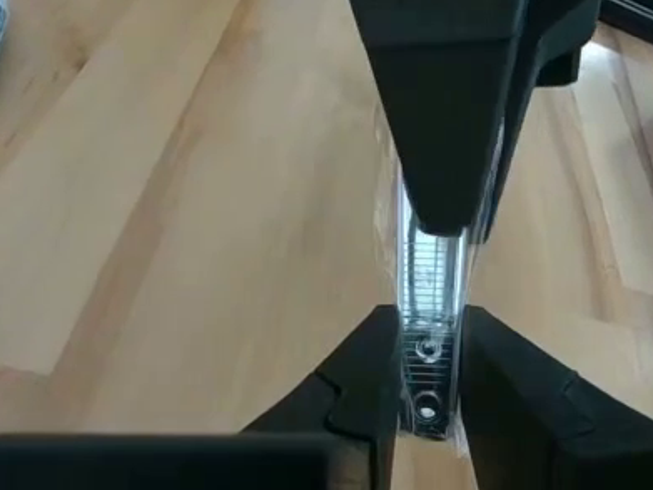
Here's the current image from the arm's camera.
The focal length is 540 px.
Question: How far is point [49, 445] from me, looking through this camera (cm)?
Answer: About 3.7 centimeters

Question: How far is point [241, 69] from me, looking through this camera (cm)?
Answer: About 28.1 centimeters

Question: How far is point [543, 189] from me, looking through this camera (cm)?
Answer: About 29.4 centimeters

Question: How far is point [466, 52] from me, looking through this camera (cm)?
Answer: About 9.3 centimeters

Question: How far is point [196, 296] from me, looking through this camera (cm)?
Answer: About 20.1 centimeters

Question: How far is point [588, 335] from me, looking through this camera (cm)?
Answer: About 24.1 centimeters

